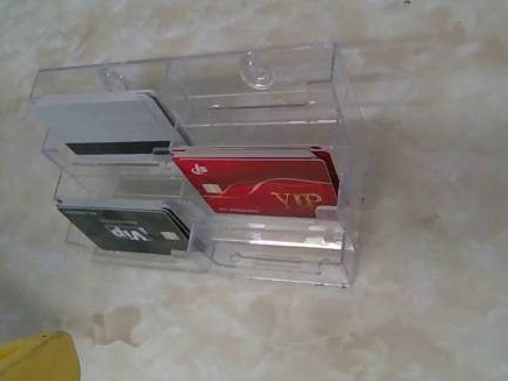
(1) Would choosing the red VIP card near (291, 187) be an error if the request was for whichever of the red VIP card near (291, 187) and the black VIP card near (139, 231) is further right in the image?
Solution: no
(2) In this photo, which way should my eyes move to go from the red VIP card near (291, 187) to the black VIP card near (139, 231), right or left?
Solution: left
